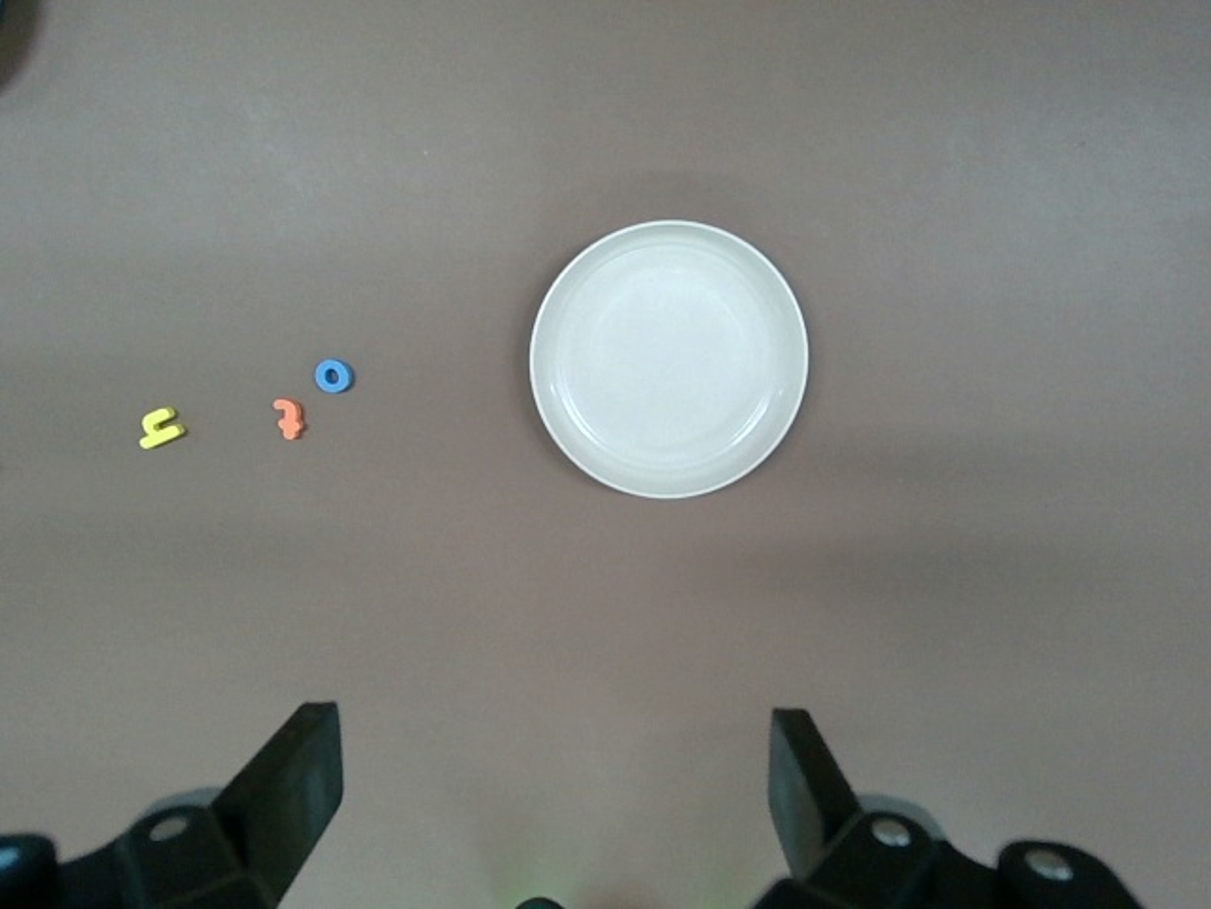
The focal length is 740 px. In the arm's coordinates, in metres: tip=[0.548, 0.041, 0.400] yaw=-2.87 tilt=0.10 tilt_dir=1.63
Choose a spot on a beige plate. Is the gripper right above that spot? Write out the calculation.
Beige plate: pixel (666, 360)
Where the gripper would land: (601, 423)
Error right in the image ≈ 0.048 m
Error up in the image ≈ 0.047 m
Image right, in the arm's axes = (cos(yaw), sin(yaw)) = (cos(-2.87), sin(-2.87)) = (-0.963, -0.268)
Image up, in the arm's axes = (-sin(yaw), cos(yaw)) = (0.268, -0.963)
Move = error right × image right + error up × image up = 0.048 × (-0.963, -0.268) + 0.047 × (0.268, -0.963) = (-0.034, -0.058) m
Target = tip + move = (0.548, 0.041) + (-0.034, -0.058) = (0.514, -0.017) m
Distance to move = √((-0.034)² + (-0.058)²) = 0.067 m
Lined up (within 0.02 m)? 0.067 ≥ 0.02, so no
